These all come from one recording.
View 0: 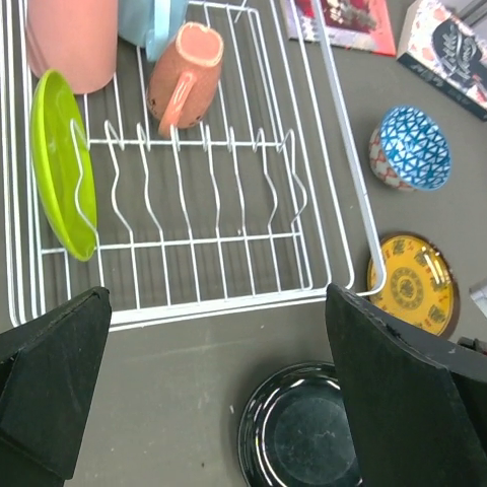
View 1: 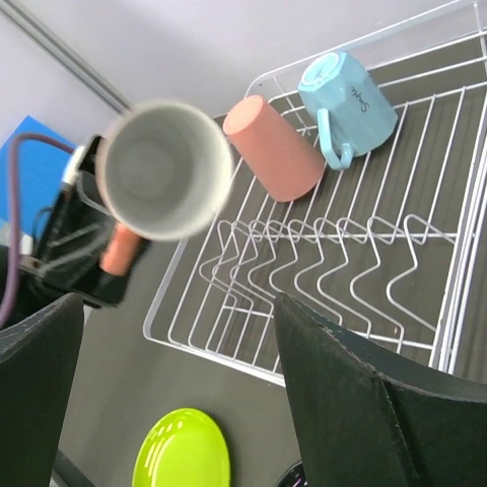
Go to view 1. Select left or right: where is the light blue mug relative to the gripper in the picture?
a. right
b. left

a.

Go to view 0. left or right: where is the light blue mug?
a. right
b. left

b.

